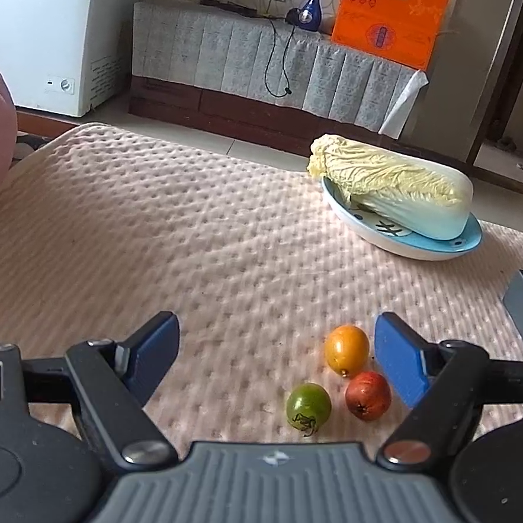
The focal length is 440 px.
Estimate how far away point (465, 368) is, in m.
0.087
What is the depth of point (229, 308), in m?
0.335
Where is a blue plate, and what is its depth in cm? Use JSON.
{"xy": [375, 229], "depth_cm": 44.8}
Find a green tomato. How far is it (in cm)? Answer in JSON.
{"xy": [310, 403], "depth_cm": 24.6}
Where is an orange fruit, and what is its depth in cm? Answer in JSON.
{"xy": [346, 344], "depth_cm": 29.3}
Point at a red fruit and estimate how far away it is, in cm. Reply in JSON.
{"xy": [369, 392], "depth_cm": 25.9}
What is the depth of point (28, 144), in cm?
47.8
